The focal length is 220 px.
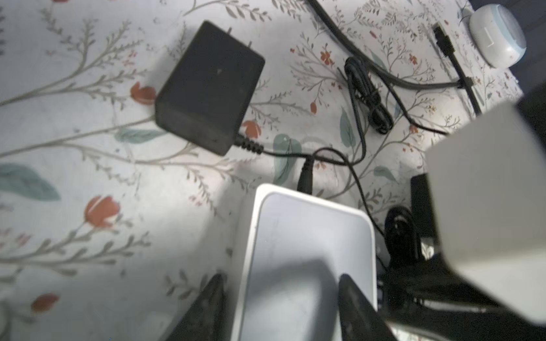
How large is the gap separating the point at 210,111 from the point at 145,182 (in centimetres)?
4.2

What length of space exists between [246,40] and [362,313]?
151 millimetres

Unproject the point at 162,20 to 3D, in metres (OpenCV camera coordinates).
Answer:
(-0.061, -0.079, 0.123)

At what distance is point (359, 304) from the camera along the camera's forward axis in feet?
0.250

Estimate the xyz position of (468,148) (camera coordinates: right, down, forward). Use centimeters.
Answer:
(4.1, -0.4, 4.4)

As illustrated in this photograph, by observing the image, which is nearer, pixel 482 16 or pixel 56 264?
pixel 56 264

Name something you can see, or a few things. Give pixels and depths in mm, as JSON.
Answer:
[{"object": "bench", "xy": [70, 203], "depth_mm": 87}]

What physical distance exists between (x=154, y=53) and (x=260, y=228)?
100 mm

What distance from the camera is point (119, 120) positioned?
3.99 inches

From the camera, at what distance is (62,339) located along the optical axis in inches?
3.07

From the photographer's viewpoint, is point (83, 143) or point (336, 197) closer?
point (83, 143)

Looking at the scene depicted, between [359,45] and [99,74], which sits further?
[359,45]

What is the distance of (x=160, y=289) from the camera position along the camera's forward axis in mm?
92

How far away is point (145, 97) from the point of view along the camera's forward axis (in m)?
0.109

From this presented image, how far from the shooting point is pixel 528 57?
40.7 centimetres

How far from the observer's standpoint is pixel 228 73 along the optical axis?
4.01 inches

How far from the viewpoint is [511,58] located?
336 mm

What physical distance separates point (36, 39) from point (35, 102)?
0.092 feet
